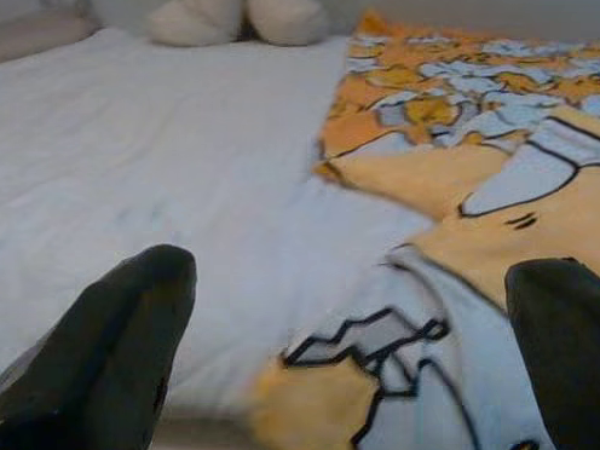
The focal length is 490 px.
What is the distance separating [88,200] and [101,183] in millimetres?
41

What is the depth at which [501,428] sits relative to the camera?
30.8 centimetres

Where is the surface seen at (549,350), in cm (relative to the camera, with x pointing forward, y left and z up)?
(8.5, -4.4, -2.2)

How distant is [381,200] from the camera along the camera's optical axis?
1.702ft

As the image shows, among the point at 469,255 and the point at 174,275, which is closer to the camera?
the point at 174,275

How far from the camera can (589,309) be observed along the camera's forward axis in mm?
74

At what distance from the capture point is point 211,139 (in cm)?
69.1

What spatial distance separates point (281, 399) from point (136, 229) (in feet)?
0.803

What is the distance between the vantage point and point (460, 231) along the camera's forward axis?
0.420 metres

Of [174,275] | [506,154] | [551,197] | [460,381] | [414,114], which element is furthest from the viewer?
[414,114]

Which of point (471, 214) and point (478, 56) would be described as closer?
point (471, 214)

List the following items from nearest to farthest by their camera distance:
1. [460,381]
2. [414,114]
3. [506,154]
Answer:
[460,381] → [506,154] → [414,114]

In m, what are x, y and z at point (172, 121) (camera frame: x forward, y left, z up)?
(0.760, 0.195, 0.158)

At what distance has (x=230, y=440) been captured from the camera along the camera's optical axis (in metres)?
0.361

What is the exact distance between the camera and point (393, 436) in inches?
12.34

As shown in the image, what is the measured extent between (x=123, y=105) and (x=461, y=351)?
2.322ft

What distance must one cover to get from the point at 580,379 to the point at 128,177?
57.5 cm

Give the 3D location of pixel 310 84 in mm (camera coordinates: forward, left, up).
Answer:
(931, -19, 265)

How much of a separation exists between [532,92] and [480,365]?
0.673 metres

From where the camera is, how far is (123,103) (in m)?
0.847

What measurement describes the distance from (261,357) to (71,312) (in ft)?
0.985

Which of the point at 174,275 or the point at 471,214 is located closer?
the point at 174,275

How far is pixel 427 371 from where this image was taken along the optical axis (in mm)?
325
